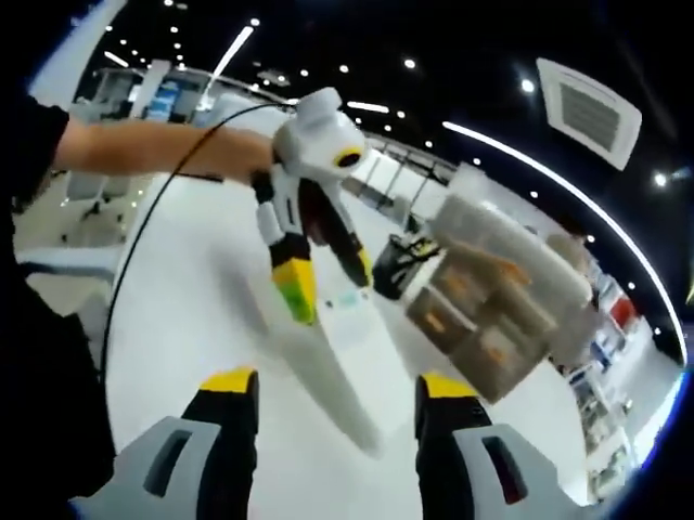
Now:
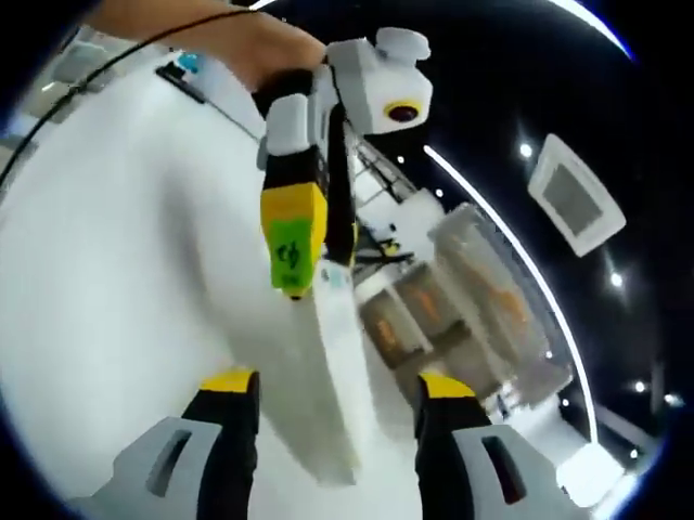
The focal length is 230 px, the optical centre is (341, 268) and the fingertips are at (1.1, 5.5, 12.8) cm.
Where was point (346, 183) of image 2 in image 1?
[341, 224]
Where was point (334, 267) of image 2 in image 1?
[349, 294]
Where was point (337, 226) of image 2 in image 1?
[349, 257]
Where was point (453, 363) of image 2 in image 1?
[500, 334]
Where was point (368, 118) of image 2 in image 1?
[326, 174]
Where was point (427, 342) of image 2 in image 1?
[471, 323]
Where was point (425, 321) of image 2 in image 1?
[464, 303]
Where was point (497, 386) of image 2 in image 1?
[547, 347]
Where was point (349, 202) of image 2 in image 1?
[348, 238]
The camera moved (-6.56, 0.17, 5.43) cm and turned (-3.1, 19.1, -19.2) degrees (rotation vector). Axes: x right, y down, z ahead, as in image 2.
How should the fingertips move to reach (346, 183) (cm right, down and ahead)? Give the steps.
In image 1: (341, 224)
Lens distortion: small
Without the rotation = (341, 224) rotated by (3.1, -19.1, 19.2) degrees = (280, 198)
Parallax in x = 280 − 346 = -66 px
Pixels from centre = 280 − 341 = -61 px
Depth = (focal length × move right − pixels from centre × move ahead) / parallax = (230 × (-6.56) − (-61) × 5.43) / (-66) = (-1508.8 − (-331.23)) / (-66) = -1177.57 / (-66) = 17.8 cm
Right of the camera ≈ 0.4 cm
Down from the camera ≈ -6.9 cm
From the fingertips = (right, down, depth) − fingertips = (0.4, -6.9, 17.8) − (1.1, 5.5, 12.8) = (-0.7, -12.4, 5.0) cm
Between the fingers? no
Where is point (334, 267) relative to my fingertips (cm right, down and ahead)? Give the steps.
In image 1: (349, 294)
Lens distortion: small
Without the rotation = (349, 294) rotated by (3.1, -19.1, 19.2) degrees = (264, 271)
Parallax in x = 264 − 334 = -70 px
Pixels from centre = 264 − 341 = -77 px
Depth = (focal length × move right − pixels from centre × move ahead) / parallax = (230 × (-6.56) − (-77) × 5.43) / (-70) = (-1508.8 − (-418.11)) / (-70) = -1090.69 / (-70) = 15.6 cm
Right of the camera = (x − centre x) × depth / focal length = (334 − 341) × 15.6 / 230 = -0.5 cm
Down from the camera = (y − centre y) × depth / focal length = (267 − 268) × 15.6 / 230 = -0.1 cm
From the fingertips = (right, down, depth) − fingertips = (-0.5, -0.1, 15.6) − (1.1, 5.5, 12.8) = (-1.6, -5.6, 2.8) cm
Between the fingers? no
